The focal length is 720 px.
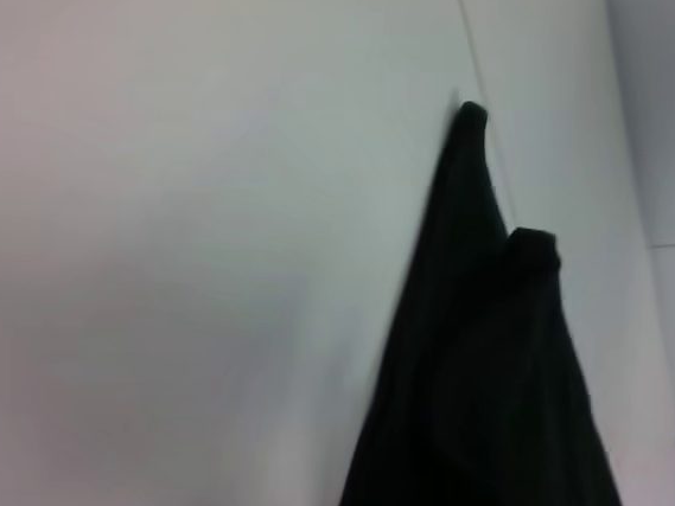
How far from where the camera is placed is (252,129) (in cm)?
16.9

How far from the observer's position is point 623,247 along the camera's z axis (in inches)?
30.56

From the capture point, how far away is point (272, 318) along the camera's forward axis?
171 millimetres

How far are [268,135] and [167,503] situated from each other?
8.7cm

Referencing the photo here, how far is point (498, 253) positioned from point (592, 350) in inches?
11.20

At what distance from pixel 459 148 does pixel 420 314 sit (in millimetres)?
84

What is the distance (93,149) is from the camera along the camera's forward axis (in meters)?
0.125

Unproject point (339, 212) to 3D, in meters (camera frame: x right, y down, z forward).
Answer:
(0.001, -0.012, 0.206)

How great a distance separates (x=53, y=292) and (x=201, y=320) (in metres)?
0.037

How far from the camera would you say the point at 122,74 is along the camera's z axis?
5.23 inches

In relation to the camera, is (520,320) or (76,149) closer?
(76,149)

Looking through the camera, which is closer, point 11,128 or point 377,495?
point 11,128

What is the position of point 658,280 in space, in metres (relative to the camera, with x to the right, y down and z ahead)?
(0.455, 0.039, 1.035)

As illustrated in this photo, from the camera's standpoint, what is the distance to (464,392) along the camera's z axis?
0.255 m

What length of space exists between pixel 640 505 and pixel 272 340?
2.175 feet

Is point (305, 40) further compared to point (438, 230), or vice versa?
point (438, 230)

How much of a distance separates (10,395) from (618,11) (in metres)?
0.879

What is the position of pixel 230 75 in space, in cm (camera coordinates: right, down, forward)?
(-2.4, -4.0, 16.4)

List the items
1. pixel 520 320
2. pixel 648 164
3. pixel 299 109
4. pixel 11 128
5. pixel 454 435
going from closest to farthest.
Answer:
pixel 11 128
pixel 299 109
pixel 454 435
pixel 520 320
pixel 648 164

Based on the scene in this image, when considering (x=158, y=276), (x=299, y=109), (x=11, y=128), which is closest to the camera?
(x=11, y=128)

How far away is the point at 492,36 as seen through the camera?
37.9 centimetres

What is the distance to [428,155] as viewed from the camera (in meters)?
0.277

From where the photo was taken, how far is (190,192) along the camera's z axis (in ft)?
0.482
